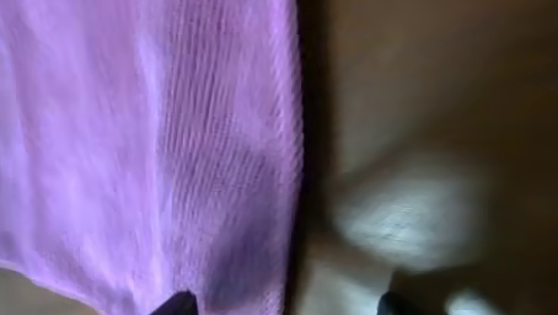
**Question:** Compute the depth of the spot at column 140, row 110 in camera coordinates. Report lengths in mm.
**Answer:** I'd estimate 131 mm.

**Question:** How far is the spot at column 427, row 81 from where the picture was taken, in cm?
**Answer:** I'd say 7.6 cm.

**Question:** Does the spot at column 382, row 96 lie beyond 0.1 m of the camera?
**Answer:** No

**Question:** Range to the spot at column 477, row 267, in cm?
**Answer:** Depth: 7.6 cm.

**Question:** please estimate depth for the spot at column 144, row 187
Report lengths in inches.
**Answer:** The spot at column 144, row 187 sits about 5.4 in away.

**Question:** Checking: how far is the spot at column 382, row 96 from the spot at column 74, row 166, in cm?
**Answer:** The distance is about 13.8 cm.

